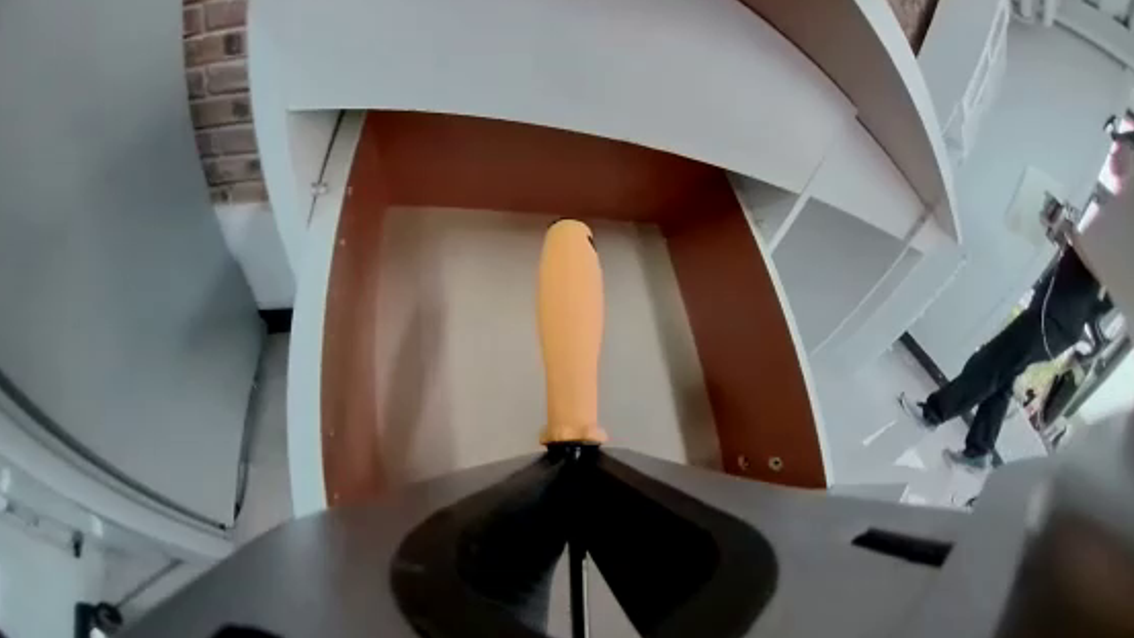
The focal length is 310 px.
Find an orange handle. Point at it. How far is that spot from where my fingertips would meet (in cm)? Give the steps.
Where the fingertips would meet: pixel (587, 441), depth ≈ 11.0 cm
Orange handle: pixel (571, 292), depth ≈ 11.4 cm
Forward = object depth - fingertip depth = 11.4 - 11.0 = 0.4 cm
Right of the fingertips ≈ -0.6 cm
Down from the fingertips ≈ -5.6 cm
Straight-line distance = √(forward² + right² + down²) = √(0.4² + (-0.6)² + (-5.6)²) = 5.6 cm
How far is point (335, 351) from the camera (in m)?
0.115
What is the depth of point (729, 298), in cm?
25.4
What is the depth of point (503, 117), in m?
0.114
